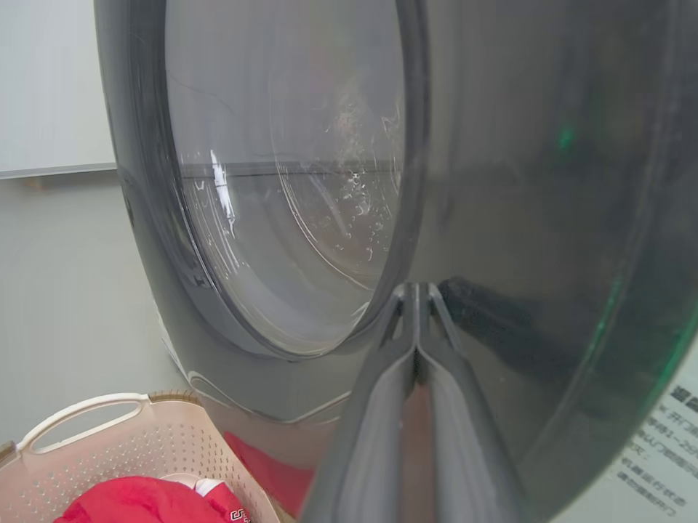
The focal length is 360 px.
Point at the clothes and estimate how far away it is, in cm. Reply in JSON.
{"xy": [147, 501], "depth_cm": 34.3}
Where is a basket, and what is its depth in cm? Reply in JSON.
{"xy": [83, 414], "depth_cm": 34.7}
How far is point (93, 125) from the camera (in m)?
0.892
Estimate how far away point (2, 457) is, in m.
0.296
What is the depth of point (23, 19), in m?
0.699
